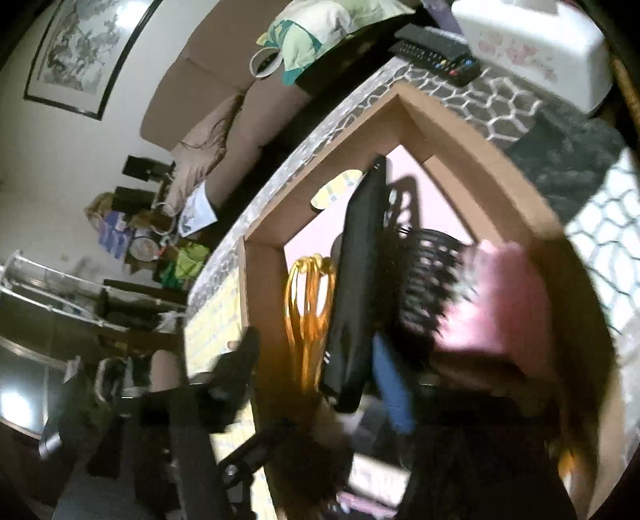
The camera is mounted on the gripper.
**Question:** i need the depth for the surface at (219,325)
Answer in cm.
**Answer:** 46.4 cm

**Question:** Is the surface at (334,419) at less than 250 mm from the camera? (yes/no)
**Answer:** Yes

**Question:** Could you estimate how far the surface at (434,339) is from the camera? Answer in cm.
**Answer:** 11.8 cm

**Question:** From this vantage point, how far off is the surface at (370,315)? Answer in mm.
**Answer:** 127 mm

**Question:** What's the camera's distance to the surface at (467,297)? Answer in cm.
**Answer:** 11.1 cm

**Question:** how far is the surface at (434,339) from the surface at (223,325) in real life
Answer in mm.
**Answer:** 421 mm

